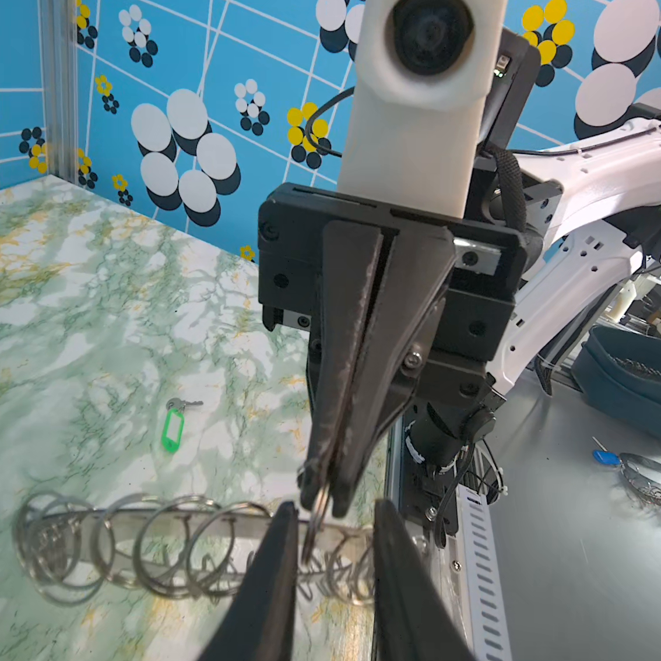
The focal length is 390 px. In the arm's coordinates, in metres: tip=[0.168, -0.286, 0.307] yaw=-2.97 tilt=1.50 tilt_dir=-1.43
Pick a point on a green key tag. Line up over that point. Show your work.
Green key tag: at (171, 445)
Where the gripper would land: (328, 520)
Gap right in the picture ≈ -0.080 m
Gap up in the picture ≈ 0.224 m
Picture right, in the arm's axes = (cos(yaw), sin(yaw)) = (cos(-2.97), sin(-2.97)) = (-0.985, -0.171)
Picture up, in the arm's axes = (-sin(yaw), cos(yaw)) = (0.171, -0.985)
Move = gap right × picture right + gap up × picture up = -0.080 × (-0.985, -0.171) + 0.224 × (0.171, -0.985) = (0.117, -0.207) m
Target = tip + move = (0.168, -0.286) + (0.117, -0.207) = (0.285, -0.493) m
Length of the move = √(0.117² + (-0.207)²) = 0.238 m
Lined up to begin with (within 0.02 m)? 0.238 ≥ 0.02, so no
